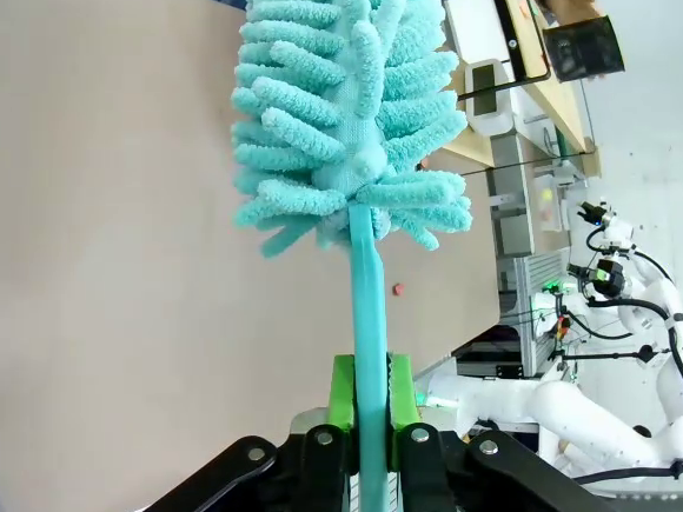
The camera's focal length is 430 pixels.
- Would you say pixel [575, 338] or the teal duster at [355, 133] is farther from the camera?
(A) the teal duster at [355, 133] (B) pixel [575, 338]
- (B) pixel [575, 338]
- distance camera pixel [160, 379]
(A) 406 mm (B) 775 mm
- (A) 406 mm
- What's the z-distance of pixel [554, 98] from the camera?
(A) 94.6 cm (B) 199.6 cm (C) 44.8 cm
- (C) 44.8 cm
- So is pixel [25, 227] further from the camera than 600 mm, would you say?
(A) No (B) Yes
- (A) No
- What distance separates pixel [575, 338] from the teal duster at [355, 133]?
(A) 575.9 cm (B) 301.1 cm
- (B) 301.1 cm
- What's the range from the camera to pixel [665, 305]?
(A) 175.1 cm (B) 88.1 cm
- (B) 88.1 cm
